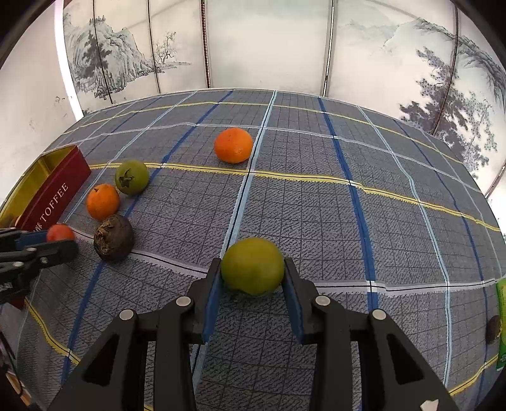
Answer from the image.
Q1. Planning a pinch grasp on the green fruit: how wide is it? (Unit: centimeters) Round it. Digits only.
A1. 3

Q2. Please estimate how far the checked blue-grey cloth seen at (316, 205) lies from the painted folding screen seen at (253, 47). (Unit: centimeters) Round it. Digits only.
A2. 75

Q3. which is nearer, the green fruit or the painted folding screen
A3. green fruit

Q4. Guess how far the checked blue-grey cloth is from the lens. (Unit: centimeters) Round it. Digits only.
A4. 16

